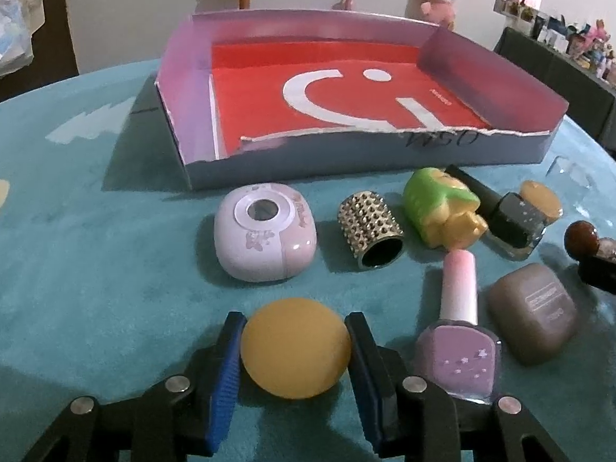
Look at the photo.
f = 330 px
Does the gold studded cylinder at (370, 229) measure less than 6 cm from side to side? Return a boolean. true
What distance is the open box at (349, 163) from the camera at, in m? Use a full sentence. The estimated depth of the open box at (349, 163) from the camera is 0.185 m.
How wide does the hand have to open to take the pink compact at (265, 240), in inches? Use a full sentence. A gripper closing on the pink compact at (265, 240) needs an opening of about 1.8 in.
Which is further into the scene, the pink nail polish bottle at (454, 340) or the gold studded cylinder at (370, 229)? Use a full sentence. For the pink nail polish bottle at (454, 340) versus the gold studded cylinder at (370, 229), the deeper object is the gold studded cylinder.
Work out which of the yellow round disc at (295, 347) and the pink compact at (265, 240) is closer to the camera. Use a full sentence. In the comparison between the yellow round disc at (295, 347) and the pink compact at (265, 240), the closer to the camera is the yellow round disc.
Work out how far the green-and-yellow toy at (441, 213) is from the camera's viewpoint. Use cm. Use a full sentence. The green-and-yellow toy at (441, 213) appears at a camera distance of 14.2 cm.
